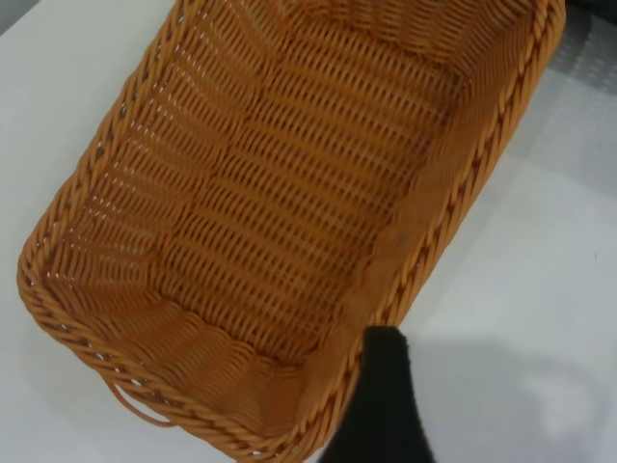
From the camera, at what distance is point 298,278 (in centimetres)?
38.1

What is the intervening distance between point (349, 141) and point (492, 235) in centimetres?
11.2

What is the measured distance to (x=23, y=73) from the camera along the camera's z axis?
1.538ft

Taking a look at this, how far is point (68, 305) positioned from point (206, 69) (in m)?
0.167

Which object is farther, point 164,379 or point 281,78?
point 281,78

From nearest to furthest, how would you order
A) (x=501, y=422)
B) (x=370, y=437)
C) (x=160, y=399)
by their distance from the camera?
(x=370, y=437) < (x=160, y=399) < (x=501, y=422)

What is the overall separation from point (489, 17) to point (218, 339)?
0.832 ft

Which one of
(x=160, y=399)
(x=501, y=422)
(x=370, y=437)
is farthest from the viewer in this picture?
(x=501, y=422)

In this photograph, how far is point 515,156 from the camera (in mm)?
393

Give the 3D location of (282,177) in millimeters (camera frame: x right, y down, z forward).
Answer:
(-22, -42, 398)

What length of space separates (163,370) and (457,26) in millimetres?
270

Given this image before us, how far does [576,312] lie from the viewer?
0.368 metres

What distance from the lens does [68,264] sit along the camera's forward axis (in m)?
0.346

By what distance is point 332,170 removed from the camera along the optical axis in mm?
391

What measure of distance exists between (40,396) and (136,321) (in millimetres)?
120

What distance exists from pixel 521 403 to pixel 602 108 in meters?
0.198

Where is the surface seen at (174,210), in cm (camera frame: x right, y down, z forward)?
(-9.5, -1.9, 40.1)

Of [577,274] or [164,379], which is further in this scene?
[577,274]

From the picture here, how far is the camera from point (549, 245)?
0.379m

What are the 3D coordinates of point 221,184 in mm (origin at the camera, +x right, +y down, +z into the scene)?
(-65, -37, 406)

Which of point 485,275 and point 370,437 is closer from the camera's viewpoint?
point 370,437

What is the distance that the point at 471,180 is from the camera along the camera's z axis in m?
0.301

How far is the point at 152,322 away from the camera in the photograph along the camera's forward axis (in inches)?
14.14
